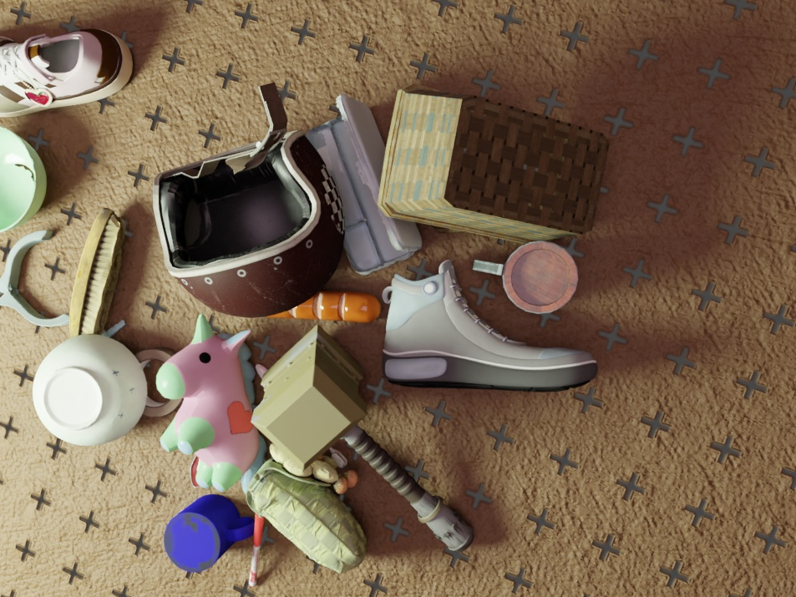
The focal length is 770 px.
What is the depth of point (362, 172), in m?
0.914
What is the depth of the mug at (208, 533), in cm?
102.9
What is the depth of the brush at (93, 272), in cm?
106.6
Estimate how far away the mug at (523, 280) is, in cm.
91.2
